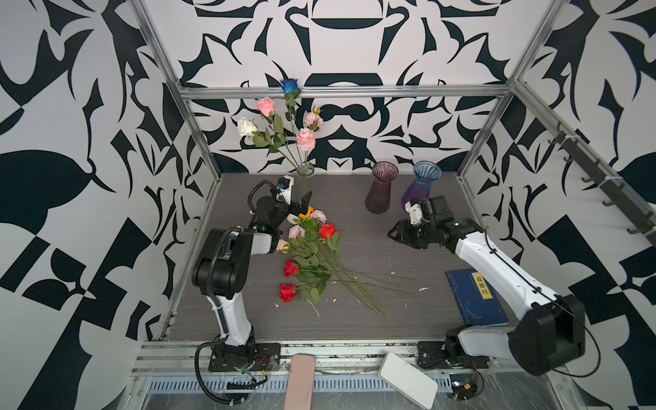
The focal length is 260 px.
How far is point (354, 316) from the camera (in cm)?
83.4
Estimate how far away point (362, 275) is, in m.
0.916
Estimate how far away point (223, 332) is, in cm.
59.4
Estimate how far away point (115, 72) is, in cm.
70.5
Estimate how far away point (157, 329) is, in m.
0.846
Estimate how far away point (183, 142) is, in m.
1.047
